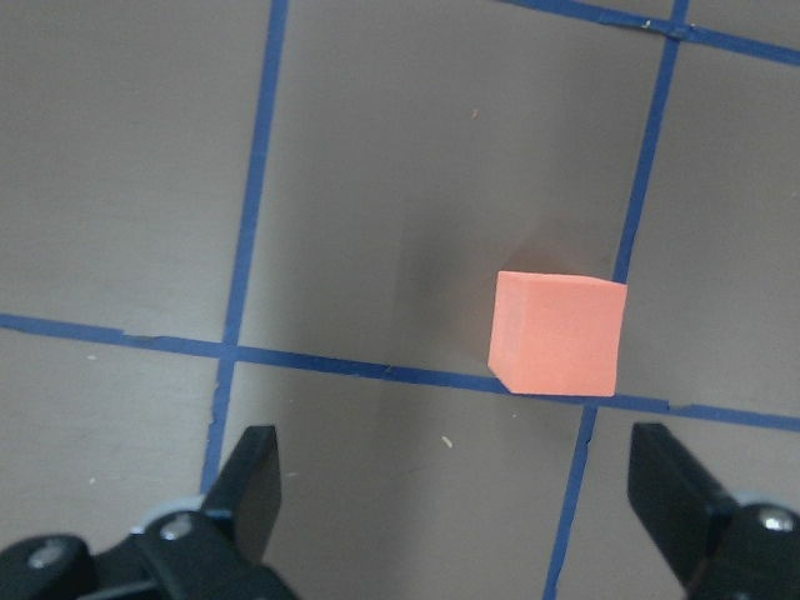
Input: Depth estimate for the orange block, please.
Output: about 31.9 centimeters
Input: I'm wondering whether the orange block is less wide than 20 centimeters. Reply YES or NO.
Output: YES
